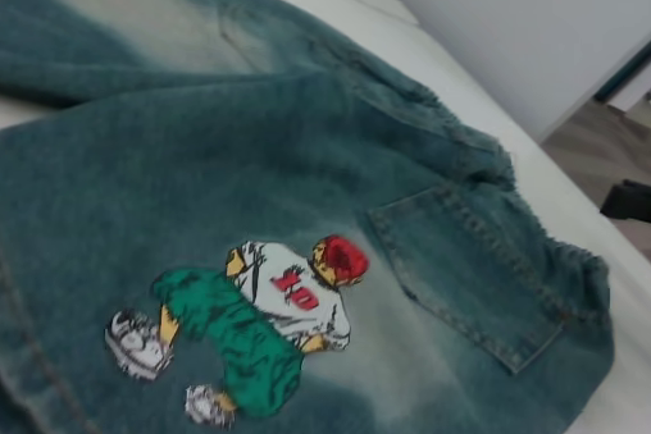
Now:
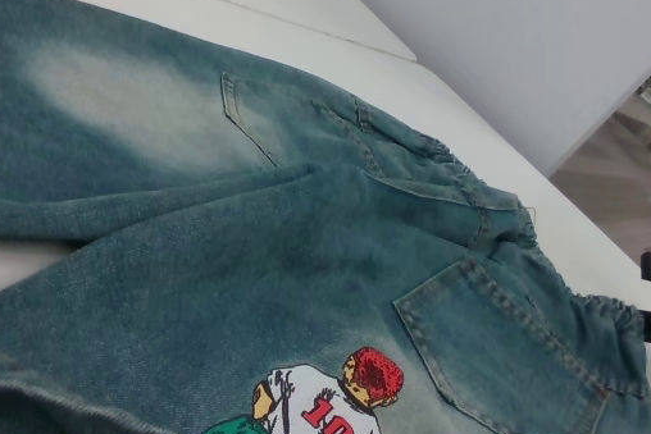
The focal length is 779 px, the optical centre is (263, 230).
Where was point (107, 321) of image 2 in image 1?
[97, 172]
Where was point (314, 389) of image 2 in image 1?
[285, 263]
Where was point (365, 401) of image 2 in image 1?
[332, 280]
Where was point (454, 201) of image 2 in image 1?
[434, 132]
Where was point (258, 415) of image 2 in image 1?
[230, 273]
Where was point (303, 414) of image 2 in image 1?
[271, 280]
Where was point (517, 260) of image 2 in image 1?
[495, 199]
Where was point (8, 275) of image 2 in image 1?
[10, 124]
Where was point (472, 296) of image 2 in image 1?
[445, 220]
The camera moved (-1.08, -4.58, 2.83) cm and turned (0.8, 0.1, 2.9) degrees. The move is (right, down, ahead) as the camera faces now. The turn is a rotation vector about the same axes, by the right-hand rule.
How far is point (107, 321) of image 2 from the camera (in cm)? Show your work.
Match in image 1: (97, 172)
Lens distortion: small
Without the rotation = (97, 172) rotated by (-0.8, -0.1, -2.9) degrees = (93, 191)
Shift in y = 191 - 321 = -130 px
Pixels from centre = 191 - 230 = -39 px
Depth = (focal length × move down - pixels from centre × move ahead) / shift = (779 × (-4.58) - (-39) × 2.83) / (-130) = (-3567.82 - (-110.37)) / (-130) = -3457.45 / (-130) = 26.6 cm
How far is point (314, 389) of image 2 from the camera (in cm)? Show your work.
Match in image 1: (285, 263)
Lens distortion: small
Without the rotation = (285, 263) rotated by (-0.8, -0.1, -2.9) degrees = (286, 273)
Shift in y = 273 - 389 = -116 px
Pixels from centre = 273 - 230 = 43 px
Depth = (focal length × move down - pixels from centre × move ahead) / shift = (779 × (-4.58) - 43 × 2.83) / (-116) = (-3567.82 - 121.69) / (-116) = -3689.51 / (-116) = 31.8 cm
